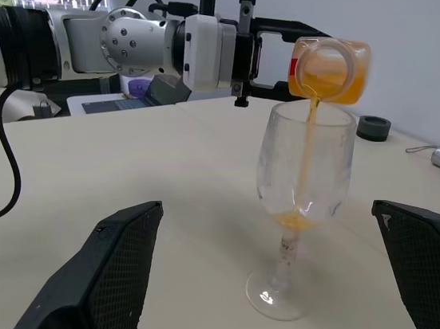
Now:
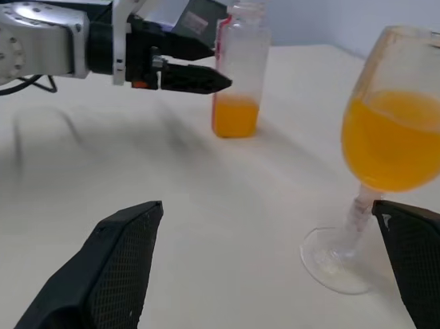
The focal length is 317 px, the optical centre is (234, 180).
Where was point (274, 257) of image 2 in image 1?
[220, 293]
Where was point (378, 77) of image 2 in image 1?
[271, 147]
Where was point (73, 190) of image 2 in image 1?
[47, 246]
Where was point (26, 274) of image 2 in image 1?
[1, 325]
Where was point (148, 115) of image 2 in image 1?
[120, 169]
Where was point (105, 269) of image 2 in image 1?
on the gripper
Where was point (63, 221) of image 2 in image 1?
[37, 274]
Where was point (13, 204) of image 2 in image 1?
out of view
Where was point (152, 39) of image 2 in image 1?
moved
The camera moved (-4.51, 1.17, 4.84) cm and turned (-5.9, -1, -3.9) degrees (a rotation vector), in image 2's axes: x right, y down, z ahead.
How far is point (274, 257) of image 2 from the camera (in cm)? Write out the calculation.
Match in image 1: (220, 293)
Lens distortion: small
With the camera's turn undone = (220, 293) rotated by (5.9, 1, 3.9) degrees = (220, 256)
Parallax in x = 220 − 274 = -54 px
Pixels from centre = 220 − 234 = -14 px
Depth = (focal length × move right − pixels from centre × move ahead) ÷ parallax = (317 × (-4.51) − (-14) × 4.84) ÷ (-54) = (-1429.67 − (-67.76)) ÷ (-54) = -1361.91 ÷ (-54) = 25.2 cm
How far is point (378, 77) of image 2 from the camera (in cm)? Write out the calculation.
Match in image 1: (271, 147)
Lens distortion: small
With the camera's turn undone = (271, 147) rotated by (5.9, 1, 3.9) degrees = (281, 116)
Parallax in x = 281 − 378 = -97 px
Pixels from centre = 281 − 234 = 47 px
Depth = (focal length × move right − pixels from centre × move ahead) ÷ parallax = (317 × (-4.51) − 47 × 4.84) ÷ (-97) = (-1429.67 − 227.48) ÷ (-97) = -1657.15 ÷ (-97) = 17.1 cm
